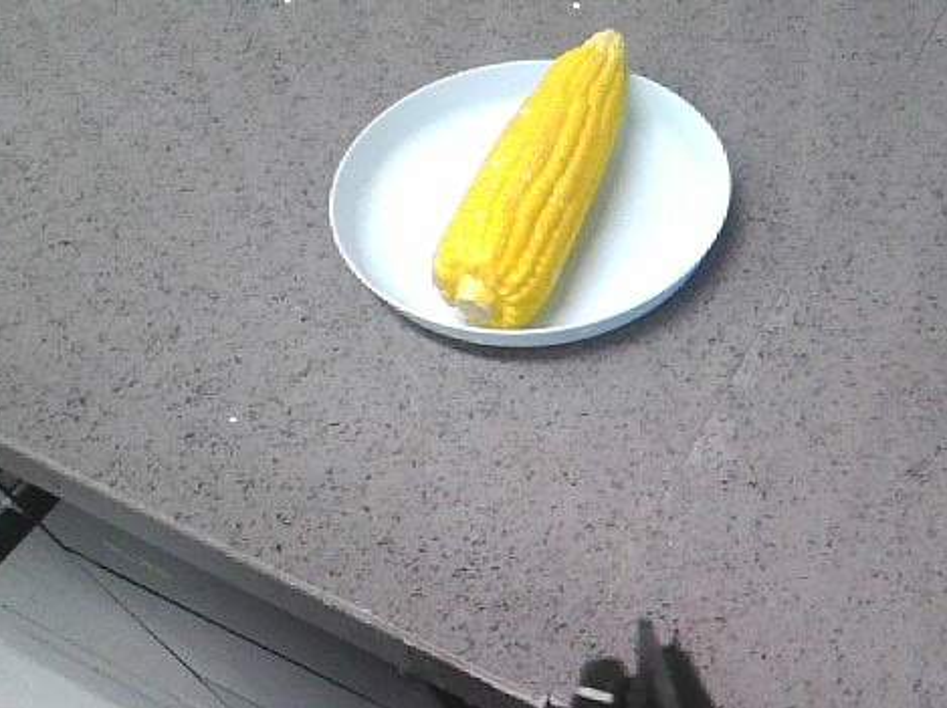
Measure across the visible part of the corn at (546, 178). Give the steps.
Real span ~ 4.6 cm
Edges: (492, 152), (589, 200)
Span in pixels = sqrt((589 - 492)**2 + (200 - 152)**2) = 108 px
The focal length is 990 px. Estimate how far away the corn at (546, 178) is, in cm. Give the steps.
Distance from the camera = focal length * real span / span in pixels = 990 * 4.6 / 108 = 42.2 cm
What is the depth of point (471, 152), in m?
0.493
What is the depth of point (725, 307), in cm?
43.8
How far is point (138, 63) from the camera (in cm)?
54.7
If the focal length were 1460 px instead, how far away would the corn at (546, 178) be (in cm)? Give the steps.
Distance from the camera = focal length * real span / span in pixels = 1460 * 4.6 / 108 = 62.2 cm
